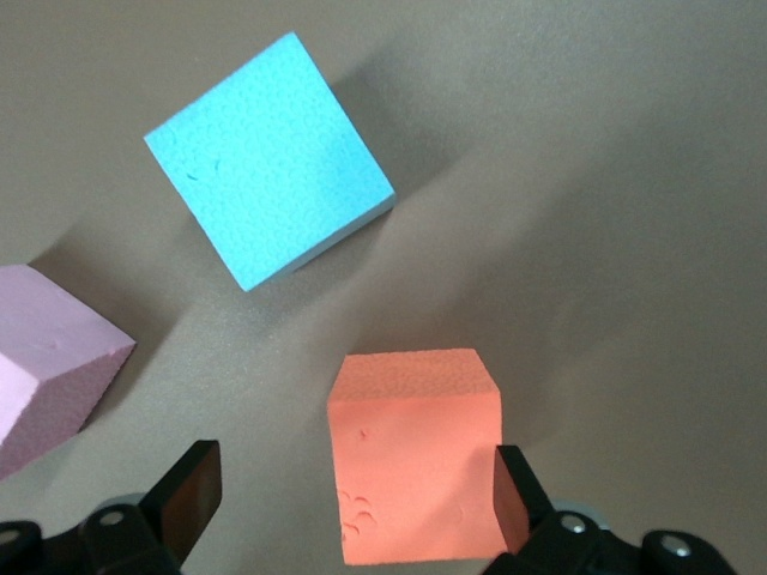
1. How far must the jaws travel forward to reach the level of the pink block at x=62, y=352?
1.8 centimetres
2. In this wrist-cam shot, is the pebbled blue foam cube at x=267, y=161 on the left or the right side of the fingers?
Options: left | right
left
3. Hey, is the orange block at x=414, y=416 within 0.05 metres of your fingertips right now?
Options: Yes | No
Yes
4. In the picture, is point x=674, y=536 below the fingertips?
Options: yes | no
yes
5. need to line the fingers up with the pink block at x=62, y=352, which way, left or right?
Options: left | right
left
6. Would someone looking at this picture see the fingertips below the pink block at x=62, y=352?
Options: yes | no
yes
